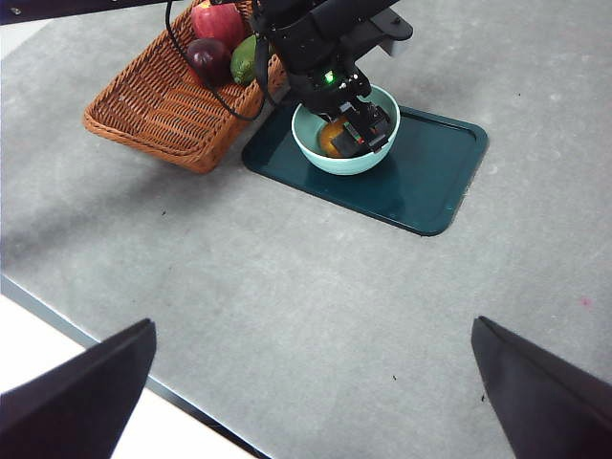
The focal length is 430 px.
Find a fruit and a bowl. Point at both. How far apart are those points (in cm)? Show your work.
Fruit: at (208, 56), depth ~ 55.8 cm
Bowl: at (307, 124), depth ~ 49.2 cm
Gap across the image ~ 16.4 cm
Depth gap = 55.8 - 49.2 = 6.6 cm
Straight-line distance = sqrt(gap across the image**2 + depth gap**2) = sqrt(16.4**2 + 6.6**2) = 17.7 cm
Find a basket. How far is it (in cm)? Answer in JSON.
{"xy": [154, 109], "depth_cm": 59.2}
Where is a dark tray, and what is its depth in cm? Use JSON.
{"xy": [413, 191], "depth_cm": 47.7}
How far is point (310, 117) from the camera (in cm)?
49.5
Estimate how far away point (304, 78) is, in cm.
40.2
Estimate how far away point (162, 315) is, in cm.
44.3
